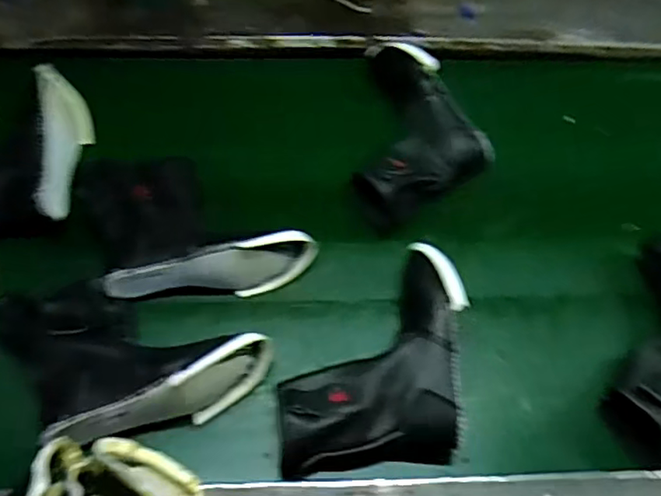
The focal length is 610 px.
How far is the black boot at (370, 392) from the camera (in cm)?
82.8
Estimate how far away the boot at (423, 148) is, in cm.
102.2
